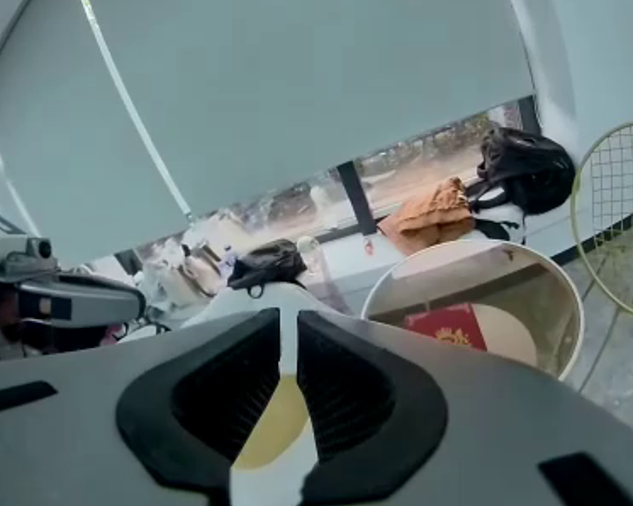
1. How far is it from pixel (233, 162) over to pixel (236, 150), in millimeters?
59 mm.
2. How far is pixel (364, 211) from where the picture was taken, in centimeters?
118.5 cm.
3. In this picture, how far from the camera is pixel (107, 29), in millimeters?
680 mm.
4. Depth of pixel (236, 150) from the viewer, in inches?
40.0 in.
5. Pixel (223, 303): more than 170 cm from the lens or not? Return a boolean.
False
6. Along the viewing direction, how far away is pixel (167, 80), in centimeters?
84.1 cm.
